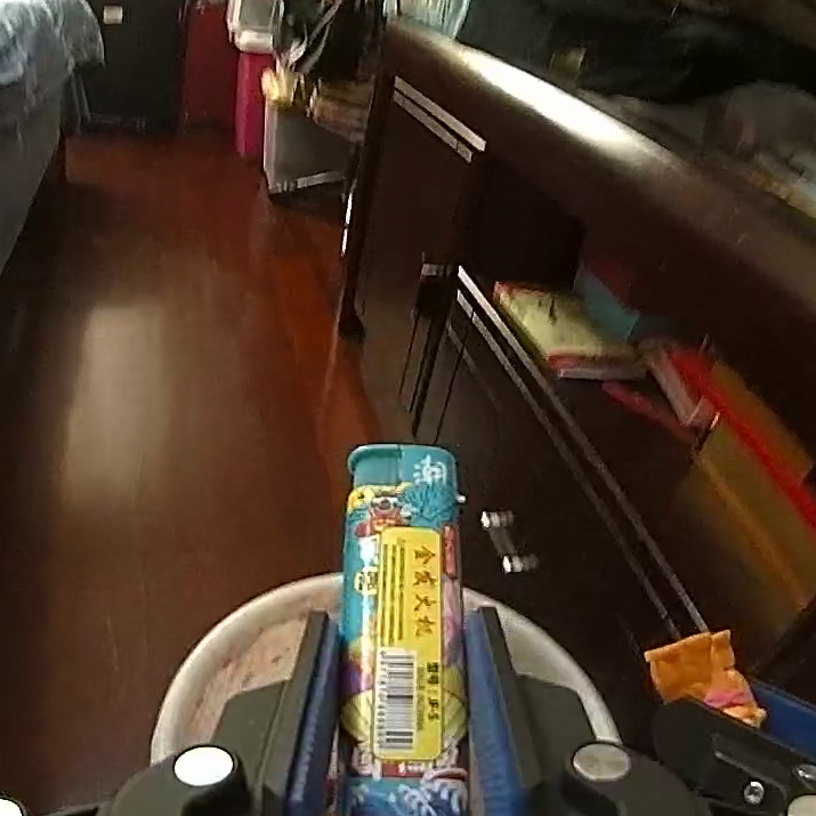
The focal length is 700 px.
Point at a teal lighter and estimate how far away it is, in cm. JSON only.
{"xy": [404, 610], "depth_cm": 11.8}
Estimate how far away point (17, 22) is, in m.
0.917
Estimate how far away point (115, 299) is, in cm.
135.4
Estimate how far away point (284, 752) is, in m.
0.083
